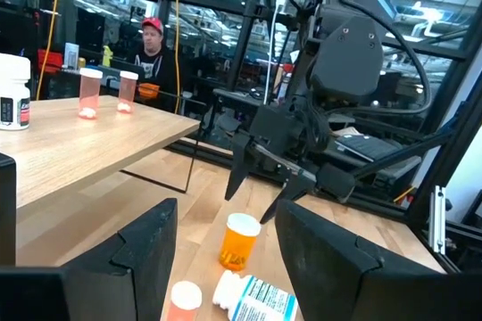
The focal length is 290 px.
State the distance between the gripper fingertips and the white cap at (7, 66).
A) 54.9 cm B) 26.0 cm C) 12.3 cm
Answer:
B
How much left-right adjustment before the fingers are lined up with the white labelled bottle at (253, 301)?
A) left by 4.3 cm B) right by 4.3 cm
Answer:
B
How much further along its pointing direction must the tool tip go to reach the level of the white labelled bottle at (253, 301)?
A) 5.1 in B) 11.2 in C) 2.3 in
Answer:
A
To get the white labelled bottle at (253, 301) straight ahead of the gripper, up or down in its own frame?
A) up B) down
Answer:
B
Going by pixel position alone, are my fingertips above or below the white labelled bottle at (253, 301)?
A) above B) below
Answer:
A
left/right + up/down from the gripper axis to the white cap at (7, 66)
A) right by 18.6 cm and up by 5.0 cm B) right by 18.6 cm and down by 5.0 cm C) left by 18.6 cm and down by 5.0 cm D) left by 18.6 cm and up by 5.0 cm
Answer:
D
